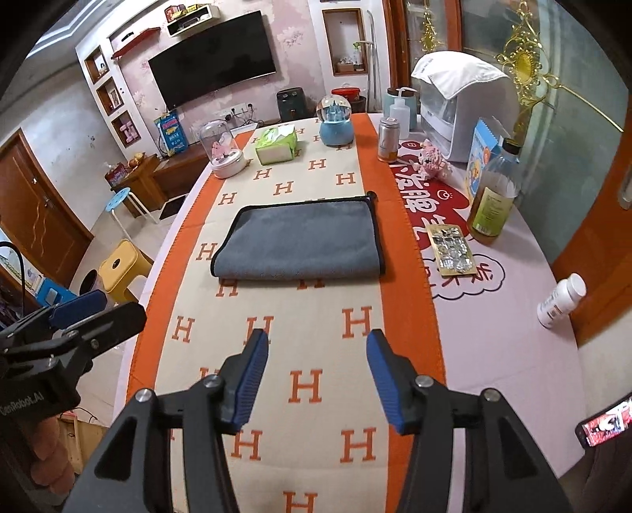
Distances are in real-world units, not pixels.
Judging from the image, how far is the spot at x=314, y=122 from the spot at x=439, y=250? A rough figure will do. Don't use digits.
Seventy centimetres
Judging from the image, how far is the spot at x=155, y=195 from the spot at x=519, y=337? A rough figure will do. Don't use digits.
Two hundred seventy-three centimetres
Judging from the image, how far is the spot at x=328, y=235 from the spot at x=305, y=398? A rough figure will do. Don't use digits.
Twenty-seven centimetres
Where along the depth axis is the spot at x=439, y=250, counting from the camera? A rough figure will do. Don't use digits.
Thirty-eight centimetres
